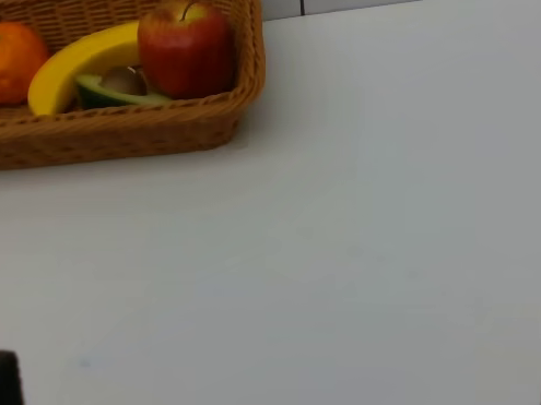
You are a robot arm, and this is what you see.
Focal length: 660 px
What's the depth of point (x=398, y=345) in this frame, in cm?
Roughly 40.9 cm.
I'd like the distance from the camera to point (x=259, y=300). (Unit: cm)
Maybe 44.2 cm.
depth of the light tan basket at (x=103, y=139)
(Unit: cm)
Roughly 51.0 cm from the viewpoint.
